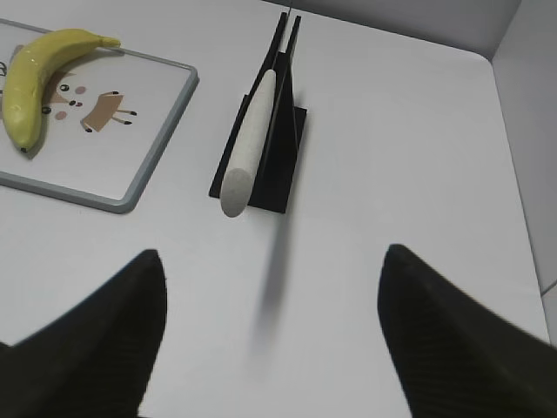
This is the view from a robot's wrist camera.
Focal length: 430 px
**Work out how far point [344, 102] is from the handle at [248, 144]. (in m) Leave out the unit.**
0.30

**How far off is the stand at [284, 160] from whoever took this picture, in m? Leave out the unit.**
0.46

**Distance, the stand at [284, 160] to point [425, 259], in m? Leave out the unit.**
0.17

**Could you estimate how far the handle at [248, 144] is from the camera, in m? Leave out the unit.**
0.26

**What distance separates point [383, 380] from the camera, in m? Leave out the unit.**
0.34

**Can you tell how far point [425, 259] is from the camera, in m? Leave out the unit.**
0.41

